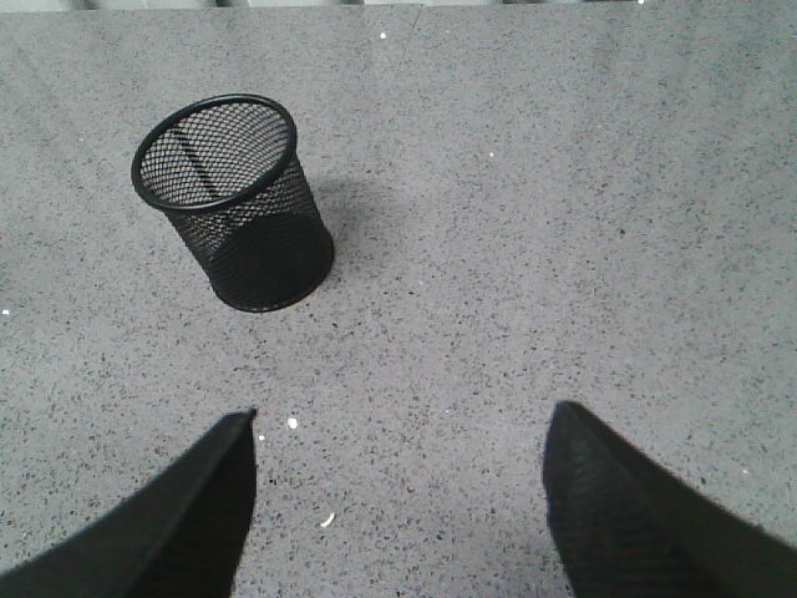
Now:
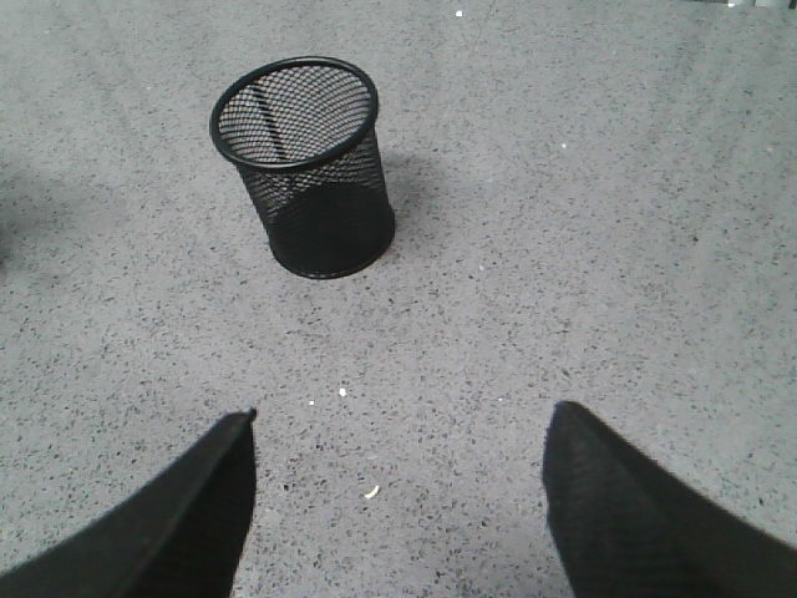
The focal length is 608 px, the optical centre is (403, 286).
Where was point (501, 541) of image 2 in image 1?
[457, 552]
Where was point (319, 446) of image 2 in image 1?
[272, 481]
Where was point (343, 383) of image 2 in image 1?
[292, 413]
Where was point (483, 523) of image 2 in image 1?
[439, 537]
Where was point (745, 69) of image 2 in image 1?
[658, 61]
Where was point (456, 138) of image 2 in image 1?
[388, 158]
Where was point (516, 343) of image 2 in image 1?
[459, 353]
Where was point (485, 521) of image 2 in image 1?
[440, 534]
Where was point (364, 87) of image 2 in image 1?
[282, 120]
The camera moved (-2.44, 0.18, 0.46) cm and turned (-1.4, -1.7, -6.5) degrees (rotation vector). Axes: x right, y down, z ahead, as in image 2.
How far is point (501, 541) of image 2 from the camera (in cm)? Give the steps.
Match in image 1: (457, 552)
Lens distortion: small
Corrected for the turn = (457, 552) rotated by (1.4, 1.7, 6.5) degrees = (445, 540)
Disparity in x = 445 - 501 = -56 px
Pixels from centre = 445 - 403 = 42 px
Depth = (focal length * move right - pixels from centre * move ahead) / disparity = (608 * (-2.44) - 42 * 0.46) / (-56) = (-1483.52 - 19.32) / (-56) = -1502.84 / (-56) = 26.8 cm
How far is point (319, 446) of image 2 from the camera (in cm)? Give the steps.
Match in image 1: (272, 481)
Lens distortion: small
Corrected for the turn = (272, 481) rotated by (1.4, 1.7, 6.5) degrees = (272, 449)
Disparity in x = 272 - 319 = -47 px
Pixels from centre = 272 - 403 = -131 px
Depth = (focal length * move right - pixels from centre * move ahead) / disparity = (608 * (-2.44) - (-131) * 0.46) / (-47) = (-1483.52 - (-60.26)) / (-47) = -1423.26 / (-47) = 30.3 cm
